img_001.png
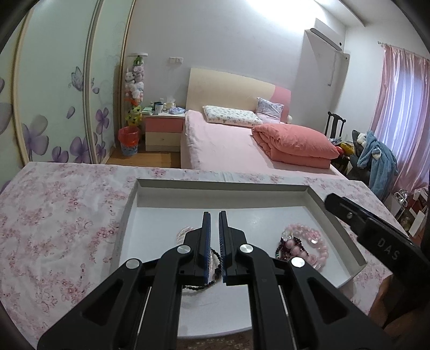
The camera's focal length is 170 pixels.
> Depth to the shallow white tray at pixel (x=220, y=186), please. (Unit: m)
The depth is 0.27 metres.
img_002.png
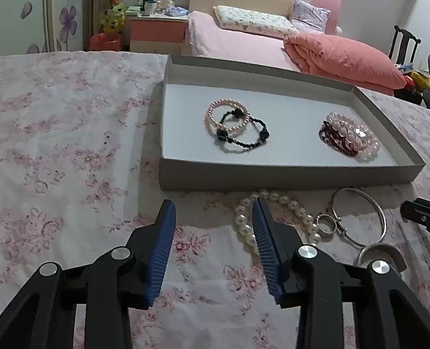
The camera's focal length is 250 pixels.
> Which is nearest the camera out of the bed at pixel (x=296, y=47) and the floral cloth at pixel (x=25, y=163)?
The floral cloth, I think.
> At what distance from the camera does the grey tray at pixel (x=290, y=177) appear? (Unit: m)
Close to 0.21 metres.
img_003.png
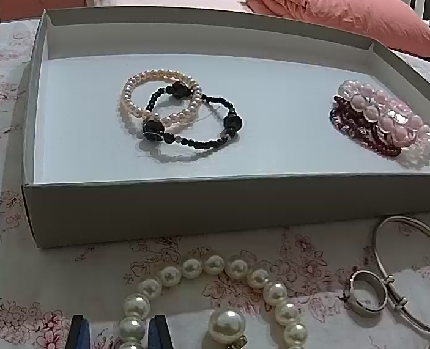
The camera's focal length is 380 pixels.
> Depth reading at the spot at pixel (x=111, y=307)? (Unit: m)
Its depth is about 0.13 metres.
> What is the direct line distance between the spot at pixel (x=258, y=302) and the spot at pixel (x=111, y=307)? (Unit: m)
They're about 0.06 metres apart.
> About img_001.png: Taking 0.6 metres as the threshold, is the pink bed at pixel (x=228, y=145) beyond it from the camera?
Yep.
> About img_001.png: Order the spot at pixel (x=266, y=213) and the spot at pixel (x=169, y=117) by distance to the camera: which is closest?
The spot at pixel (x=266, y=213) is nearer the lens.
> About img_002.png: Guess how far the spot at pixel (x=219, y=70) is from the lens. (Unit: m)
I'd estimate 0.33 metres.
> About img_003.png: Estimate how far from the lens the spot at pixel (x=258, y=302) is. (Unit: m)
I'd say 0.14 metres.
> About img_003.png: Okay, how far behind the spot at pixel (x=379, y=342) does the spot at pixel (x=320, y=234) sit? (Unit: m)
0.04 metres more distance.
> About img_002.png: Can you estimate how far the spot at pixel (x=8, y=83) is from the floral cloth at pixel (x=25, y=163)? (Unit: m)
That's roughly 0.20 metres.
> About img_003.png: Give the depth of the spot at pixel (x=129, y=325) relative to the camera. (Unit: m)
Looks like 0.12 metres.
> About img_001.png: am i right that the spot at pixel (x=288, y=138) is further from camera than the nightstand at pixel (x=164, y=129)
Nope.
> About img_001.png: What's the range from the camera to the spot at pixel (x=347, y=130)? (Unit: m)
2.12 metres.
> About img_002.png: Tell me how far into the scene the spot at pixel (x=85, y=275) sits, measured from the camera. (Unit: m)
0.07 metres, roughly.
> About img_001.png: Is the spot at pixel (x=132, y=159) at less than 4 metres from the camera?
Yep.
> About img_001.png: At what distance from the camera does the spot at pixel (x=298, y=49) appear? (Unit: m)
Maybe 1.76 metres.
